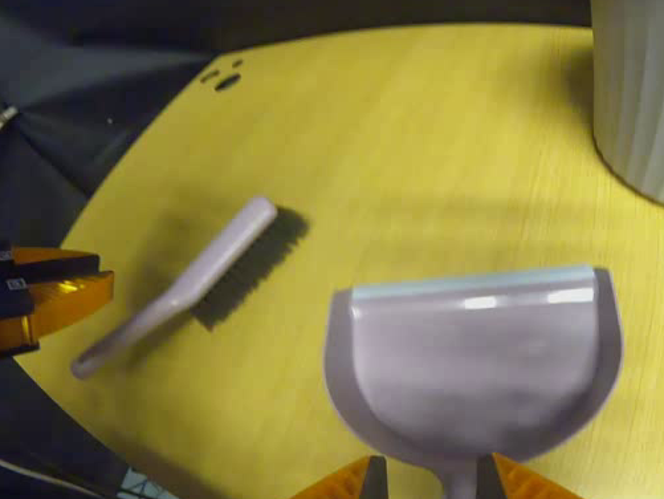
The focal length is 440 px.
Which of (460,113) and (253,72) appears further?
(253,72)

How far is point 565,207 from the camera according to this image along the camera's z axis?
27.6 centimetres

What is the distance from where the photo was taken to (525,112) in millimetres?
345

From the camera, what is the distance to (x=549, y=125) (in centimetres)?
32.6

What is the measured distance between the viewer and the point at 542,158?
1.011 ft

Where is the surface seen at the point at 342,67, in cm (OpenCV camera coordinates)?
(0.2, -27.1, 51.3)

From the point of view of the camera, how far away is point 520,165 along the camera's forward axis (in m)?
0.31

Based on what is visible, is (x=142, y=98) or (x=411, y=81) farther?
(x=142, y=98)

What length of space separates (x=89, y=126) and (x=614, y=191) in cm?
78.3

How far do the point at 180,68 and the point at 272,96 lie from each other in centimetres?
29.3

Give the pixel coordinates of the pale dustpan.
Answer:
(476,358)

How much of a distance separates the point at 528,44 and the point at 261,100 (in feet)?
1.14

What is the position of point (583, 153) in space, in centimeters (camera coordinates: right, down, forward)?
(20.1, -9.5, 29.6)

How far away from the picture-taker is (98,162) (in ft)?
2.31

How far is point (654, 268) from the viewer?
0.22m

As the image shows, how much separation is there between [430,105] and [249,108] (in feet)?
0.85

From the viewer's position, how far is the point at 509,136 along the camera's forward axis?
334 mm

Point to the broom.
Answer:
(184, 288)
